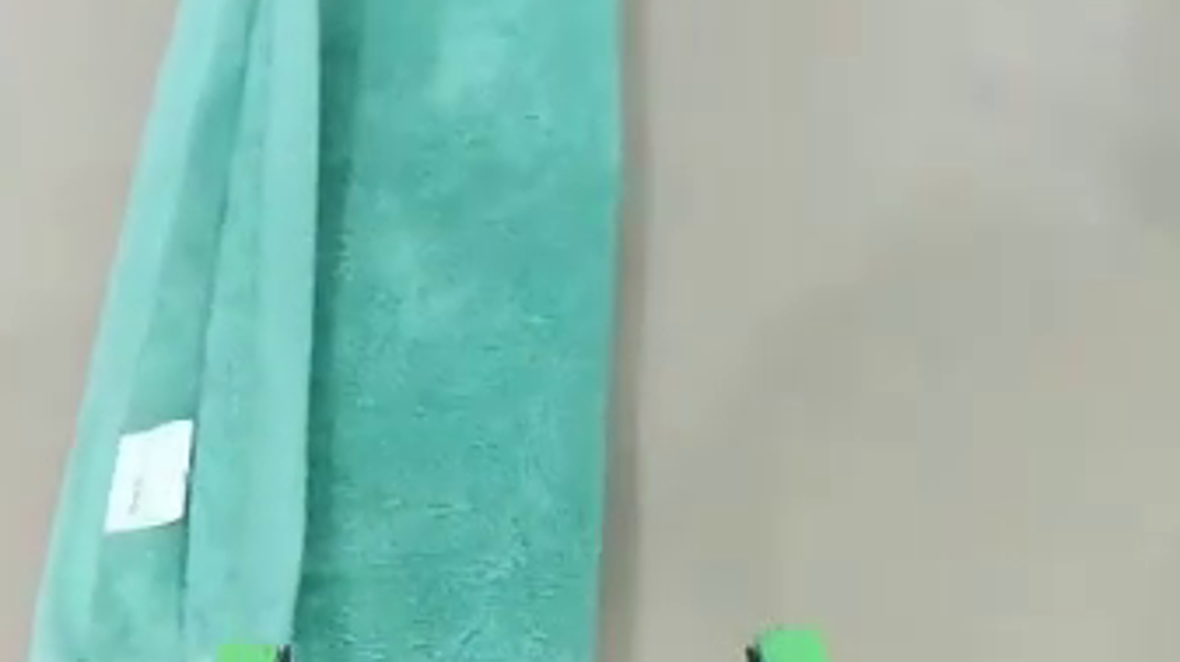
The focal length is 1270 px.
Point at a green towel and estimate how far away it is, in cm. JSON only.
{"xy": [351, 369], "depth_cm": 40.1}
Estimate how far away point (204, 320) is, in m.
0.414
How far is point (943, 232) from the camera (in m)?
0.414
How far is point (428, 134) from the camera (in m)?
0.439
